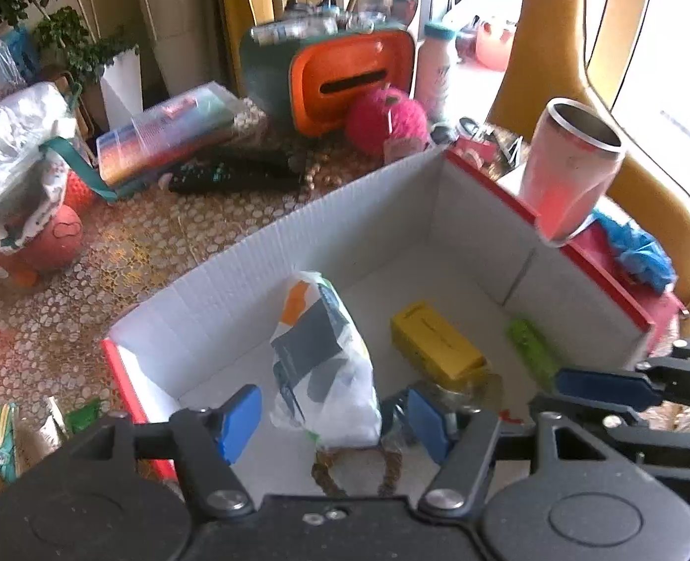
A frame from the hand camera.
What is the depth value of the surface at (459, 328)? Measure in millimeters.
Roughly 300mm from the viewpoint.
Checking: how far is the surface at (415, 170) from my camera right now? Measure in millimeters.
271mm.
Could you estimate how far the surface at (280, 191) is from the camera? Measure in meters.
The depth is 0.403m.
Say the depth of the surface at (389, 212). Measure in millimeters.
The surface at (389, 212) sits about 285mm away.
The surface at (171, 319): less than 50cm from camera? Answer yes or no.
yes
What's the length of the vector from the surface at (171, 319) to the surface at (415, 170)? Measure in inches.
I get 8.0in.
